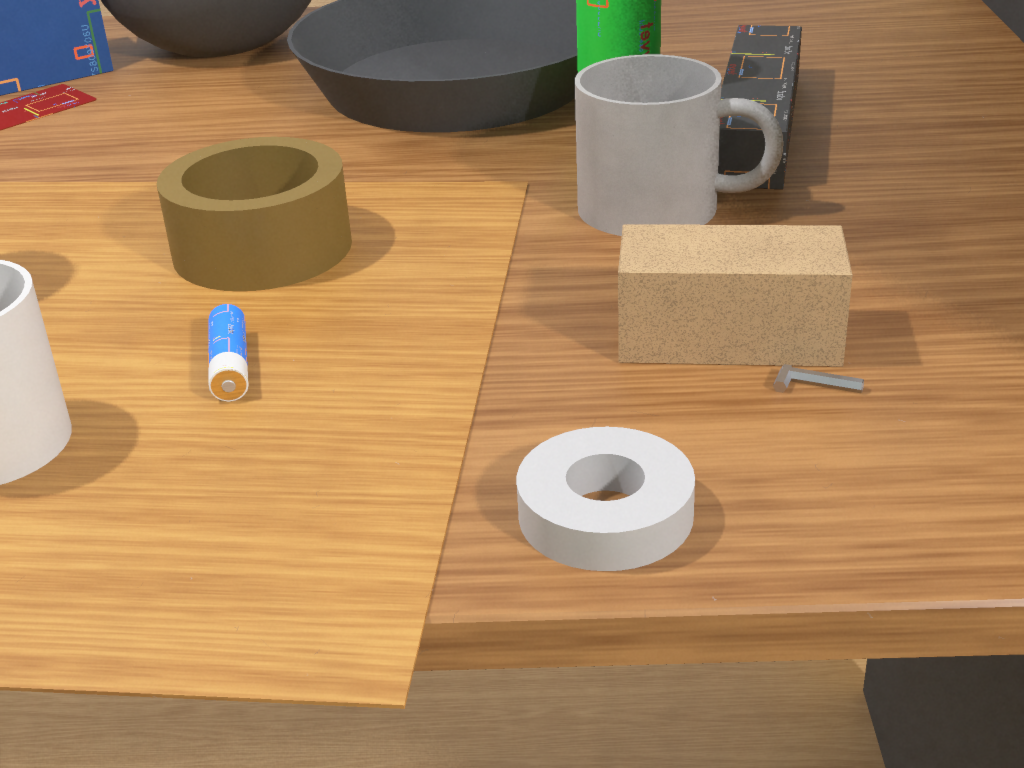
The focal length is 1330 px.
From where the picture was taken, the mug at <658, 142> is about 72.9 centimetres away.
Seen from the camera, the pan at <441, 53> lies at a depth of 104.1 centimetres.
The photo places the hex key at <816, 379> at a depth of 61.8 centimetres.
